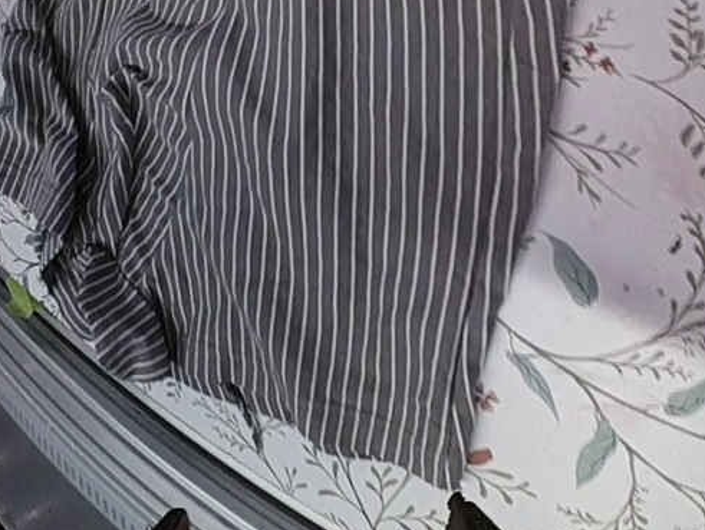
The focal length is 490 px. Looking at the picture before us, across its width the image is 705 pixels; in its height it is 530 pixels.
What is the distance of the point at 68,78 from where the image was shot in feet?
0.762

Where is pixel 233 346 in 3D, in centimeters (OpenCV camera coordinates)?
(-5.4, 3.7, 21.7)

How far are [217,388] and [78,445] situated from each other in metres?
0.191

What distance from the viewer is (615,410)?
145 mm

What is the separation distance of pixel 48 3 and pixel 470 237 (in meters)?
0.279

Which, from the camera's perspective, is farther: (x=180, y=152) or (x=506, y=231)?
(x=180, y=152)

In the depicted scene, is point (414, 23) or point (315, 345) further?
point (315, 345)

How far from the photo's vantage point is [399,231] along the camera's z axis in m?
0.168

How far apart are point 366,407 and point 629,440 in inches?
4.00

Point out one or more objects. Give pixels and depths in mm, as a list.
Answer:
- striped underwear [313, 154]: 174 mm

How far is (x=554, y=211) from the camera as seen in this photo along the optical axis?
0.143 m

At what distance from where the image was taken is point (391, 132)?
0.161 meters

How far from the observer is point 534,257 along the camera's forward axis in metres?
0.149

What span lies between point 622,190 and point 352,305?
4.06 inches

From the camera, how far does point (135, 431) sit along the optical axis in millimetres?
282

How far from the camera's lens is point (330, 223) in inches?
6.99

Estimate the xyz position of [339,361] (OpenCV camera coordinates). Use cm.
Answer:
(-0.5, 3.8, 19.1)

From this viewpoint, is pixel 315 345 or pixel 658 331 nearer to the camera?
pixel 658 331
